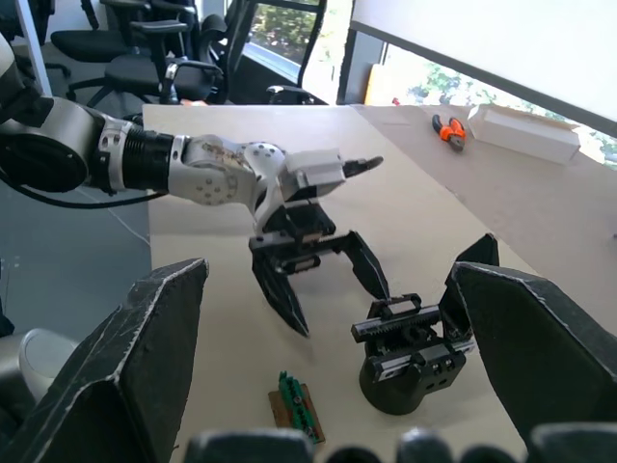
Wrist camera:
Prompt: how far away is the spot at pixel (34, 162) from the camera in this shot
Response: 29.3 cm.

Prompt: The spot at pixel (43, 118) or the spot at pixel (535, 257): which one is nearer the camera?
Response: The spot at pixel (43, 118).

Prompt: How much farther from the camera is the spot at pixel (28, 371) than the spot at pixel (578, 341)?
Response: 29.5 cm.

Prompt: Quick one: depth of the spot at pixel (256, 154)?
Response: 33.9 cm.

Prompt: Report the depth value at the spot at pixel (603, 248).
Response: 47.0 cm.

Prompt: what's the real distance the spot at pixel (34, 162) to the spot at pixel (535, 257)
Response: 51.0 cm.

